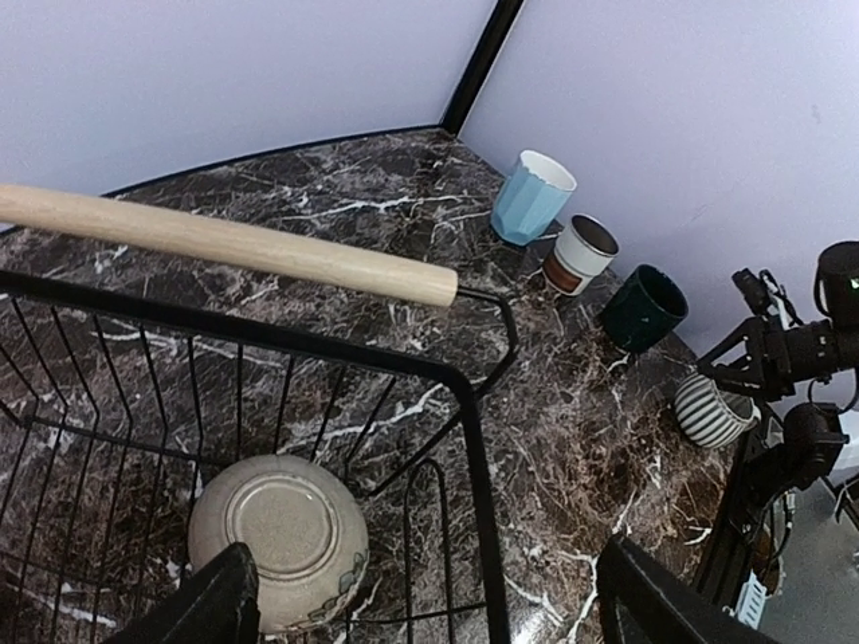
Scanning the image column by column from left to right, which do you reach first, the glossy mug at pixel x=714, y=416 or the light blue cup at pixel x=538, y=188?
the light blue cup

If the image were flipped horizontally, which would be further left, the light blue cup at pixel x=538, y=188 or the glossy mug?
the glossy mug

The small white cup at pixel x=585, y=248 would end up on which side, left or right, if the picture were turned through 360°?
right

